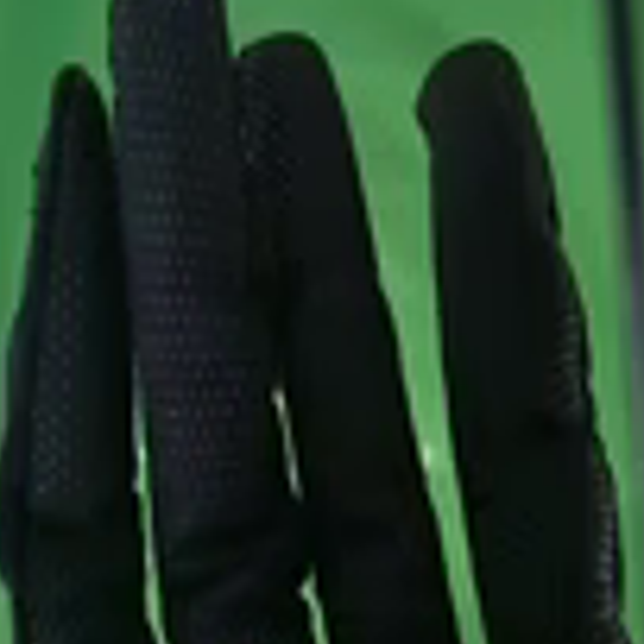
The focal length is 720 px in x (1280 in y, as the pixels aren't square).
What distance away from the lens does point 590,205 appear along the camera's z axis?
1.210m

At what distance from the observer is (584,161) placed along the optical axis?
1205 millimetres

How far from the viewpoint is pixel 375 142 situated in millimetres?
1208

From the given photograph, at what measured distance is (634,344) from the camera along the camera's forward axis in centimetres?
40.4

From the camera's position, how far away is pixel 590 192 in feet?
3.967

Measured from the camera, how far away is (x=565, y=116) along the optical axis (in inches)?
47.20

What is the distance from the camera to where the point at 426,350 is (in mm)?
1251

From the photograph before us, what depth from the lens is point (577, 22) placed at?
3.884 feet

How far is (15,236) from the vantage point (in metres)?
1.214
